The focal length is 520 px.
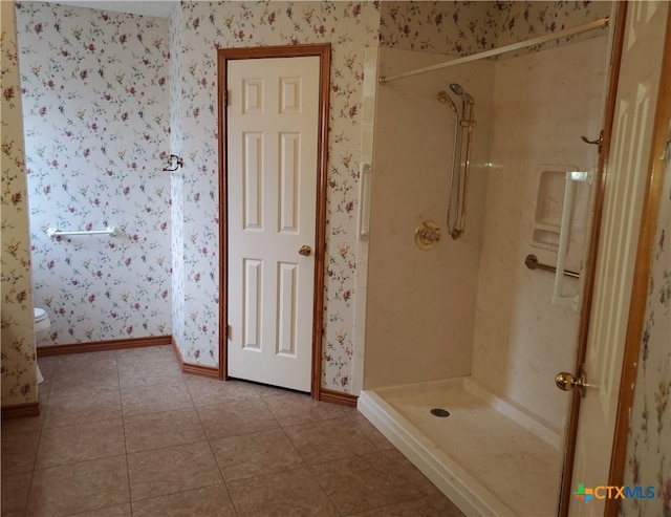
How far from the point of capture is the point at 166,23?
366cm

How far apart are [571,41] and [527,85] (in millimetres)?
325

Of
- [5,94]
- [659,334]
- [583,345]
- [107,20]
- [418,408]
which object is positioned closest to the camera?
[659,334]

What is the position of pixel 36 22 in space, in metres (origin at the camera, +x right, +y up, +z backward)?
(-1.95, 1.54, -3.40)

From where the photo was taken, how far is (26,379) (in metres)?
2.77

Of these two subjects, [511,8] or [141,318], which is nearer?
[511,8]

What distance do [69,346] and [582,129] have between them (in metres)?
3.57

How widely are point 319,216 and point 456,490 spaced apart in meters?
1.59

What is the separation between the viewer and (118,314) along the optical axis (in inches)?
153

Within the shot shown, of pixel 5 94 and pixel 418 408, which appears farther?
pixel 418 408

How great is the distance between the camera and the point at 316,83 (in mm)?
2936

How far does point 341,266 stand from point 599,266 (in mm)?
2031

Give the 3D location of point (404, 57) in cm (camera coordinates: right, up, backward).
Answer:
(37, 109, -283)

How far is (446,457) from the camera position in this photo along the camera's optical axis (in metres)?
2.42

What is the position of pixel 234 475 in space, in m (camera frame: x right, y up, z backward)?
(-0.46, -0.98, -2.37)

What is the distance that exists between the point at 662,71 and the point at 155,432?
2682mm

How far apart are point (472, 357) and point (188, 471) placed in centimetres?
184

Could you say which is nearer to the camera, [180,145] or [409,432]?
[409,432]

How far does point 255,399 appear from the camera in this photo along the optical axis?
3158mm

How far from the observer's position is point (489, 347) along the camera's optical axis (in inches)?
126

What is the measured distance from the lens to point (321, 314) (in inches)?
122

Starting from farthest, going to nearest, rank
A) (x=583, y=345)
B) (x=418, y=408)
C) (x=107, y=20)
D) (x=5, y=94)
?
(x=107, y=20) > (x=418, y=408) > (x=5, y=94) > (x=583, y=345)

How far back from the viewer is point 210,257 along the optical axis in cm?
330
